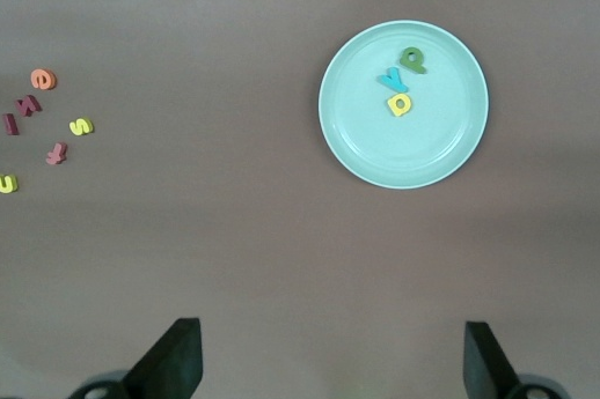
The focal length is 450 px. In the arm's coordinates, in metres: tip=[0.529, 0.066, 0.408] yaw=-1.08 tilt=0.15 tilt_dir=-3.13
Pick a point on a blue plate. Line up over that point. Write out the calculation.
Blue plate: pixel (399, 138)
Going straight down, the gripper lands at: (376, 136)
Error right in the picture ~ 0.028 m
Error up in the picture ~ -0.003 m
Picture right, in the arm's axes = (cos(yaw), sin(yaw)) = (cos(-1.08), sin(-1.08)) = (0.471, -0.882)
Picture up, in the arm's axes = (-sin(yaw), cos(yaw)) = (0.882, 0.471)
Move = error right * picture right + error up * picture up = 0.028 * (0.471, -0.882) + (-0.003) * (0.882, 0.471) = (0.011, -0.026) m
New position = tip + move = (0.529, 0.066) + (0.011, -0.026) = (0.540, 0.040) m
Length of the move = sqrt(0.011**2 + (-0.026)**2) = 0.028 m
Lined up before moving (within 0.02 m)? 0.028 >= 0.02, so no
